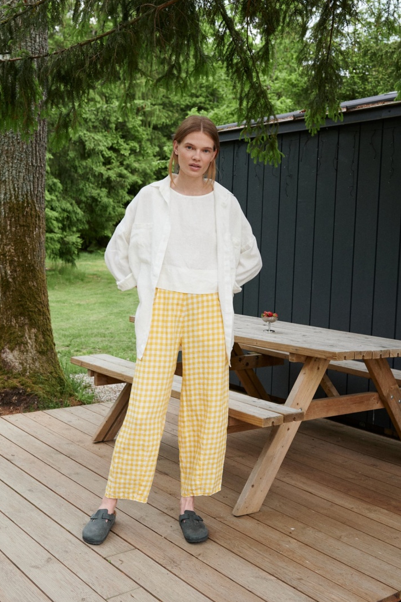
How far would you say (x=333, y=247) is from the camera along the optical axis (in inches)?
194

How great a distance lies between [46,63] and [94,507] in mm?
2394

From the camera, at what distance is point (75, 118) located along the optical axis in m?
3.77

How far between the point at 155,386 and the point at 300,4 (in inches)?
98.6

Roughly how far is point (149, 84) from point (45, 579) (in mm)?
3337

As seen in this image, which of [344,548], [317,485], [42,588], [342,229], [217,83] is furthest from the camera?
[217,83]

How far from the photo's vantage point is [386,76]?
1377 cm

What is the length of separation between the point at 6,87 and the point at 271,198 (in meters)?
2.53

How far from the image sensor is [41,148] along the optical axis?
5045 mm

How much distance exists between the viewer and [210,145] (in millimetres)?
2717

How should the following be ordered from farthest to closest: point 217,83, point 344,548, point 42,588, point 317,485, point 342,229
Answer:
point 217,83 > point 342,229 > point 317,485 > point 344,548 > point 42,588

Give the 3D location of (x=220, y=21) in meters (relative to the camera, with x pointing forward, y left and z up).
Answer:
(3.80, -0.12, 1.66)

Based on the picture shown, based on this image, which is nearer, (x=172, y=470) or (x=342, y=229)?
(x=172, y=470)

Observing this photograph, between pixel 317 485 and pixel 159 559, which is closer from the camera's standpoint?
pixel 159 559

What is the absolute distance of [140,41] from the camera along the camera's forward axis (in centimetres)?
352

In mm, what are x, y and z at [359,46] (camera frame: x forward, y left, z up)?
(4375, -1080, 1736)

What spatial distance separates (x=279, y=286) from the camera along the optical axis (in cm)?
537

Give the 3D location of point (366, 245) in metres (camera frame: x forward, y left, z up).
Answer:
(4.69, -1.20, 0.40)

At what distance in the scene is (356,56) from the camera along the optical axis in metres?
13.3

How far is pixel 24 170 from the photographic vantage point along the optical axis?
4963 mm

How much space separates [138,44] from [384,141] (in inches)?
75.9

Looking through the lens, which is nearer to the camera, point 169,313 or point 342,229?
point 169,313

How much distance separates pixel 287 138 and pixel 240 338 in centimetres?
212
